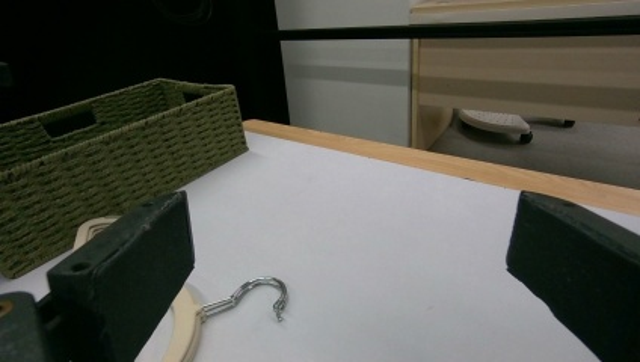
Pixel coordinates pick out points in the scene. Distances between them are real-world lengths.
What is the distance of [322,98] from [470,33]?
86.1cm

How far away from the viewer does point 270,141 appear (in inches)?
25.21

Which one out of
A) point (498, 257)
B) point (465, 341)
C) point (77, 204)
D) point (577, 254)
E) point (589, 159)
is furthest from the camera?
point (589, 159)

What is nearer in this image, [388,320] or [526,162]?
[388,320]

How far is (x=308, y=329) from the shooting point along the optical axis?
27.9 centimetres

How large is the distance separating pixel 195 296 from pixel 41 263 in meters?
0.22

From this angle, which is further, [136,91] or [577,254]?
[136,91]

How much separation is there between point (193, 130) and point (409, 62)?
1179mm

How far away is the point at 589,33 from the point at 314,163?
0.90 meters

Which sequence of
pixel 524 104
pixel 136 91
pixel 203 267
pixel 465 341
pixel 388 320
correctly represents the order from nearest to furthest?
pixel 465 341 < pixel 388 320 < pixel 203 267 < pixel 136 91 < pixel 524 104

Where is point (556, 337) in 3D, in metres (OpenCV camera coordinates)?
(0.180, 0.119, 0.247)

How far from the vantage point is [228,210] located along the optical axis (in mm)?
450

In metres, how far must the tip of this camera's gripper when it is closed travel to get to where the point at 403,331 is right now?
0.20

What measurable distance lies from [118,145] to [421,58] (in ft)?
4.32

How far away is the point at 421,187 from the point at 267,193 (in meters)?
0.21

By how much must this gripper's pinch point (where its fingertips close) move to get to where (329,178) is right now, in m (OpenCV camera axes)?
(0.007, -0.010, 0.376)

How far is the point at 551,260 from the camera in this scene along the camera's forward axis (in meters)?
0.08

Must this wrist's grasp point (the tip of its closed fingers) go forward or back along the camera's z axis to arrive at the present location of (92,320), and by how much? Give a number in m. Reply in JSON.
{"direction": "back", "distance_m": 0.055}

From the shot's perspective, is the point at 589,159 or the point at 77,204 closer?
the point at 77,204

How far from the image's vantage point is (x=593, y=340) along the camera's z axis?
70mm

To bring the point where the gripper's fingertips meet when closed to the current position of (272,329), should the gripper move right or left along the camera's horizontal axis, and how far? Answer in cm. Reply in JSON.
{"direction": "left", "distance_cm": 4.9}

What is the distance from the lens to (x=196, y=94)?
0.62 metres

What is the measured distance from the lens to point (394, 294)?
0.981 feet

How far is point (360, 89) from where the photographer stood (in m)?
1.61

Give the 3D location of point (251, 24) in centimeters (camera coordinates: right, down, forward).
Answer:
(-26.1, -59.9, 125.4)

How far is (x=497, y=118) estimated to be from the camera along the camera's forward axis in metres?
1.75

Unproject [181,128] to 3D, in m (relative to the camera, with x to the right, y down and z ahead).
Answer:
(-0.210, -0.079, 0.499)
